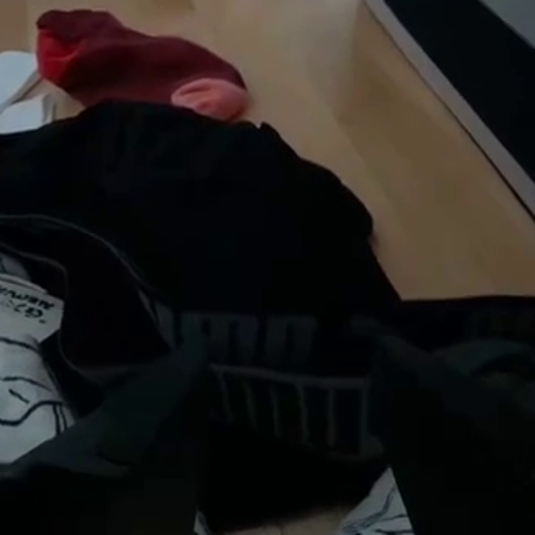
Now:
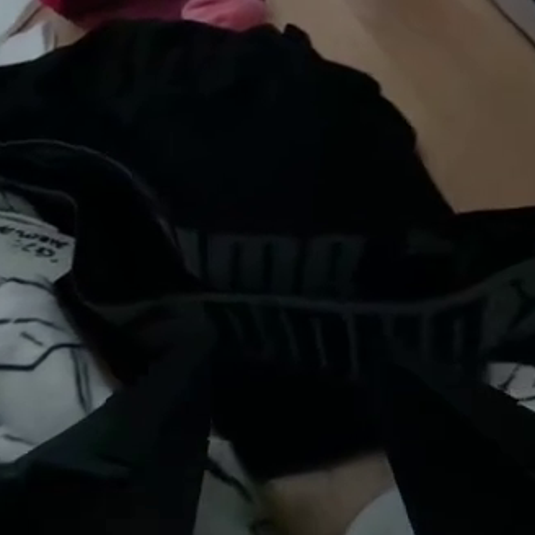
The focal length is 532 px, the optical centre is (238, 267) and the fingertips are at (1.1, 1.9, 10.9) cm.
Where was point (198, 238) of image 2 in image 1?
[172, 315]
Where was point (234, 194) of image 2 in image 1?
[206, 276]
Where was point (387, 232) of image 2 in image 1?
[335, 318]
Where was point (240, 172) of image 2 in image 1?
[213, 255]
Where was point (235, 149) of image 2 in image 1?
[210, 234]
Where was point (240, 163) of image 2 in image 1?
[214, 248]
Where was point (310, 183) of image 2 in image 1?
[274, 269]
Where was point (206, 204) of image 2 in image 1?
[182, 283]
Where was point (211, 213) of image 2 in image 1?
[186, 289]
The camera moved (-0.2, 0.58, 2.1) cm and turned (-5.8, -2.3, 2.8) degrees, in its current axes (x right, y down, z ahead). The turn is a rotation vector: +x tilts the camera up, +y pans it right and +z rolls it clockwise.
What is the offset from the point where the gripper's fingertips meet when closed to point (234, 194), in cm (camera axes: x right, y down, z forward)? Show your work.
Match in image 1: (206, 276)
Lens distortion: small
With the camera's turn undone = (206, 276) rotated by (5.8, 2.3, -2.8) degrees = (226, 223)
Disparity in y = 223 - 194 = 29 px
Pixels from centre = 223 - 267 = -44 px
Depth = (focal length * move down - pixels from centre * move ahead) / disparity = (532 * 0.58 - (-44) * 2.1) / 29 = (308.56 - (-92.4)) / 29 = 400.96 / 29 = 13.8 cm
Right of the camera = (x - centre x) * depth / focal length = (234 - 238) * 13.8 / 532 = -0.1 cm
Down from the camera = (y - centre y) * depth / focal length = (194 - 267) * 13.8 / 532 = -1.9 cm
Offset = (right, down, depth) - fingertips = (-0.1, -1.9, 13.8) - (1.1, 1.9, 10.9) = (-1.2, -3.8, 2.9) cm
Between the fingers? no
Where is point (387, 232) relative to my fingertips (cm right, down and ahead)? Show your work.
Match in image 1: (335, 318)
Lens distortion: small
With the camera's turn undone = (335, 318) rotated by (5.8, 2.3, -2.8) degrees = (358, 259)
Disparity in x = 358 - 387 = -29 px
Pixels from centre = 358 - 238 = 120 px
Depth = (focal length * move right - pixels from centre * move ahead) / disparity = (532 * (-0.2) - 120 * 2.1) / (-29) = (-106.4 - 252) / (-29) = -358.4 / (-29) = 12.4 cm
Right of the camera = (x - centre x) * depth / focal length = (387 - 238) * 12.4 / 532 = 3.5 cm
Down from the camera = (y - centre y) * depth / focal length = (232 - 267) * 12.4 / 532 = -0.8 cm
Offset = (right, down, depth) - fingertips = (3.5, -0.8, 12.4) - (1.1, 1.9, 10.9) = (2.4, -2.7, 1.5) cm
Between the fingers? no
